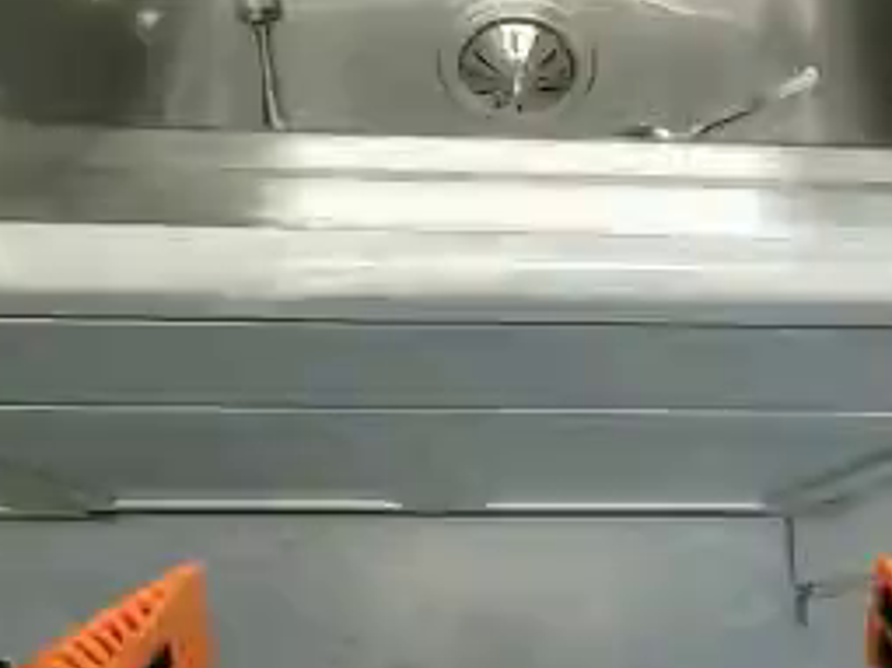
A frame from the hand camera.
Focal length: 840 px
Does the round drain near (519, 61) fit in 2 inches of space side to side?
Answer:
No.
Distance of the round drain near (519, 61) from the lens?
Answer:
24 inches.
